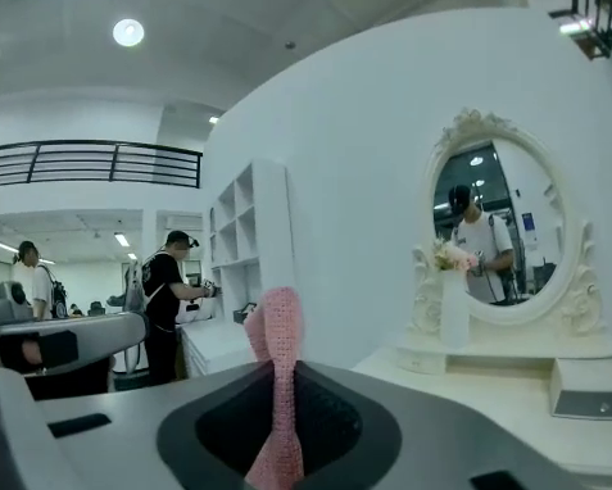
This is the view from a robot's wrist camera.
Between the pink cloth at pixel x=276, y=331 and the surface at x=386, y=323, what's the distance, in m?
About 0.834 meters
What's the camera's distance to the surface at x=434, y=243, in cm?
About 57.1 centimeters
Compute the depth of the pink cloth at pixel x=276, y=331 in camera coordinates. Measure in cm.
About 9.8 centimeters
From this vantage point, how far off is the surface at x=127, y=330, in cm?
About 9.0 centimeters
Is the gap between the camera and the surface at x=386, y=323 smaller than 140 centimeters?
Yes
